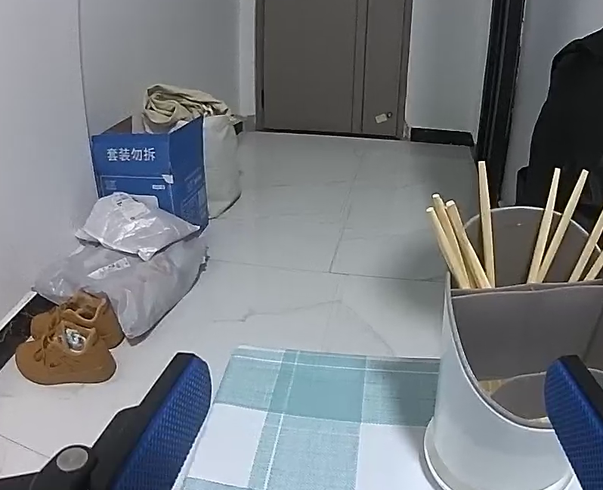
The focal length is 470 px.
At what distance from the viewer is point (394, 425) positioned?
33.8 cm

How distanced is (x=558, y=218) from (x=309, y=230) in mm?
1308

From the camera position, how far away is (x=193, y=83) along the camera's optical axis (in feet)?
6.404

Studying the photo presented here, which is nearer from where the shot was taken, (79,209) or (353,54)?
(79,209)

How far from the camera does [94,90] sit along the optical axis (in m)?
1.277

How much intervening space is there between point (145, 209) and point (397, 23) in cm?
171.4

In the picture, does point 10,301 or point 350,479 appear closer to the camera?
point 350,479

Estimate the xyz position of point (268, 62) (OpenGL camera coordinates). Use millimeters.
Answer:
(-209, 1022, -2493)

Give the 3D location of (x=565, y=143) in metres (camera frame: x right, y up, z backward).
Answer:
(0.326, 0.129, -0.505)

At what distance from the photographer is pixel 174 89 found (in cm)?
151.1

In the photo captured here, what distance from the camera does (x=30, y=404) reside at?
2.818ft

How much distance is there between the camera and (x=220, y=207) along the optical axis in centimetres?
166.7

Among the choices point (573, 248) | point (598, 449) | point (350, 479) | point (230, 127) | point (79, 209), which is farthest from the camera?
point (230, 127)

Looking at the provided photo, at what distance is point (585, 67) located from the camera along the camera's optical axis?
458 mm

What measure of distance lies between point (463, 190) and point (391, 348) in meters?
1.060

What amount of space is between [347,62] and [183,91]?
1194 mm

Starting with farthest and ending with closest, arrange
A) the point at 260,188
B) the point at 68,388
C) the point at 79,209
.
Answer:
the point at 260,188
the point at 79,209
the point at 68,388

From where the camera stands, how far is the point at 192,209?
1.432 meters

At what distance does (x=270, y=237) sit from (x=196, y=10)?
3.678ft

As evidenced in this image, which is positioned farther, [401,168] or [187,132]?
[401,168]

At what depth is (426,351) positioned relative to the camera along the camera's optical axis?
101.6 centimetres

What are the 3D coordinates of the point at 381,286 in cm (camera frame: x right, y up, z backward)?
(21.6, -11.5, -125.3)

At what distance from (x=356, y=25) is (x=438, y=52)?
0.465 meters
